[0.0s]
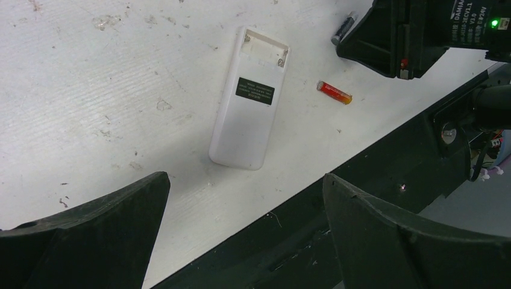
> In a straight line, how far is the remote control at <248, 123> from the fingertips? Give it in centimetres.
10.4 centimeters.
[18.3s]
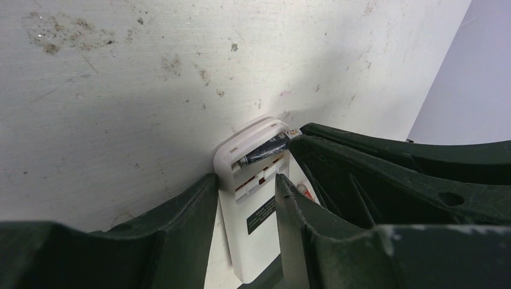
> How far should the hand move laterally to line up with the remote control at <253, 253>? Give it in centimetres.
Right 0.5 centimeters.
